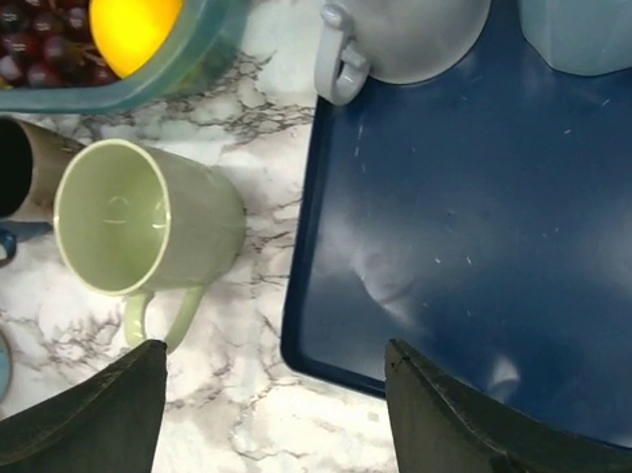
Question: Drawing a vertical line through the handle at (340, 64), how many of the light green mug at (148, 220) and the handle at (340, 64) lie strictly to its left in the picture: one or none?
Answer: one

Question: Suppose the picture is rotated 180 degrees. Which side of the gripper would the light green mug at (148, 220) then be on, left or right?
Answer: right

